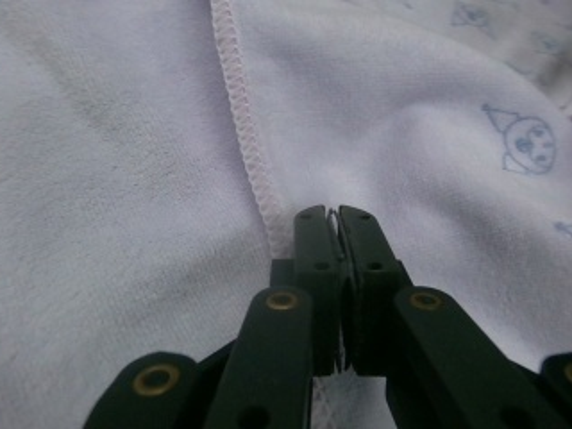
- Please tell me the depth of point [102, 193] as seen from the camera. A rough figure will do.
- 12 centimetres
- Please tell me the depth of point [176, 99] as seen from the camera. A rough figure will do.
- 15 centimetres
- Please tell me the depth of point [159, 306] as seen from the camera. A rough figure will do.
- 10 centimetres
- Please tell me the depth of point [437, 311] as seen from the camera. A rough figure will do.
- 7 centimetres
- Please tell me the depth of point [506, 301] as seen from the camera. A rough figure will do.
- 12 centimetres
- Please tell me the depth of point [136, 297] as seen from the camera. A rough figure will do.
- 10 centimetres
